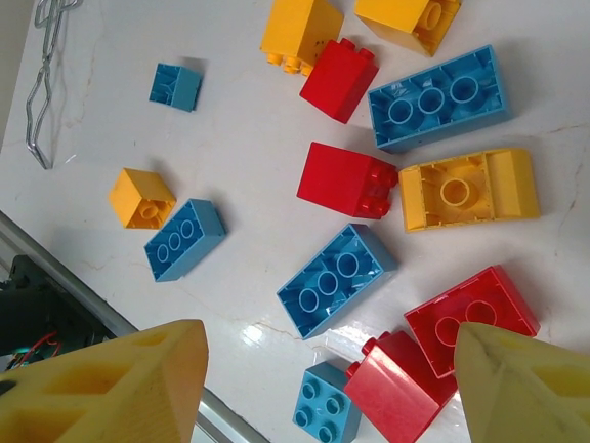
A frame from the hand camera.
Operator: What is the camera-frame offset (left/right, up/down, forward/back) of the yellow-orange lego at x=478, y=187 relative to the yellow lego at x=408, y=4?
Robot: Right 0.031 meters, down 0.089 meters, back 0.008 meters
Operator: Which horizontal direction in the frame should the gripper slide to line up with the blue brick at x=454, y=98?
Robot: Right
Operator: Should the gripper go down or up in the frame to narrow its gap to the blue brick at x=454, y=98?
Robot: Up
